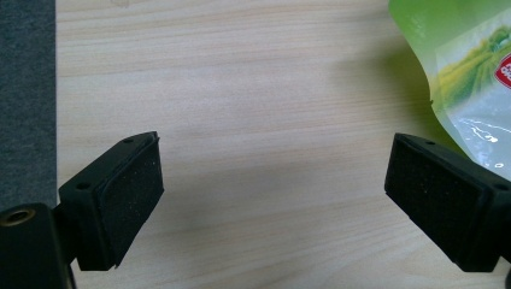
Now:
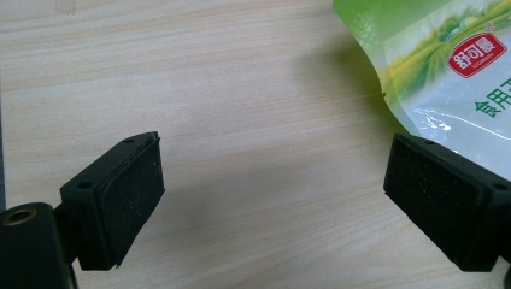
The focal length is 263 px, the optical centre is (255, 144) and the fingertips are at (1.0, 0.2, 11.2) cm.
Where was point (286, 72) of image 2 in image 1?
[328, 75]
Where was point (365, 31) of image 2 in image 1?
[419, 37]
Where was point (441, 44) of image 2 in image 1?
[490, 55]
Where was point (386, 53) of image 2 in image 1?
[437, 60]
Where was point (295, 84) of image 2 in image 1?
[338, 87]
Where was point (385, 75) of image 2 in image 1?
[434, 82]
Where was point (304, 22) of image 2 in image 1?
[348, 26]
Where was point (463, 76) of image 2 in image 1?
[510, 88]
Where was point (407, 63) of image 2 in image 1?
[457, 71]
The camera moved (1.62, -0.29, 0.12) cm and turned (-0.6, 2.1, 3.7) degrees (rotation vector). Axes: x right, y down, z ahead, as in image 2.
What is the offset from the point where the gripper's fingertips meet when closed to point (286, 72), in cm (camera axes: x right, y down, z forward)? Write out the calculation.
Same point in image 1: (328, 75)
Lens distortion: small
Corrected for the turn = (328, 75) rotated by (0.6, -2.1, -3.7) degrees = (313, 68)
Parallax in x = 313 − 286 = 27 px
Pixels from centre = 313 − 255 = 58 px
Depth = (focal length × move right − pixels from centre × move ahead) / parallax = (263 × 1.62 − 58 × 0.12) / 27 = (426.06 − 6.96) / 27 = 419.1 / 27 = 15.5 cm
Right of the camera = (x − centre x) × depth / focal length = (286 − 255) × 15.5 / 263 = 1.8 cm
Down from the camera = (y − centre y) × depth / focal length = (72 − 144) × 15.5 / 263 = -4.2 cm
From the fingertips = (right, down, depth) − fingertips = (1.8, -4.2, 15.5) − (1.0, 0.2, 11.2) = (0.8, -4.4, 4.3) cm
Is that point where the fingertips would close? no
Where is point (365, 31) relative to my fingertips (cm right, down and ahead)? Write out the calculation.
Same point in image 1: (419, 37)
Lens distortion: small
Corrected for the turn = (419, 37) rotated by (0.6, -2.1, -3.7) degrees = (399, 26)
Parallax in x = 399 − 365 = 34 px
Pixels from centre = 399 − 255 = 144 px
Depth = (focal length × move right − pixels from centre × move ahead) / parallax = (263 × 1.62 − 144 × 0.12) / 34 = (426.06 − 17.28) / 34 = 408.78 / 34 = 12.0 cm
Right of the camera = (x − centre x) × depth / focal length = (365 − 255) × 12.0 / 263 = 5.0 cm
Down from the camera = (y − centre y) × depth / focal length = (31 − 144) × 12.0 / 263 = -5.2 cm
From the fingertips = (right, down, depth) − fingertips = (5.0, -5.2, 12.0) − (1.0, 0.2, 11.2) = (4.0, -5.4, 0.8) cm
Is that point where the fingertips would close? no
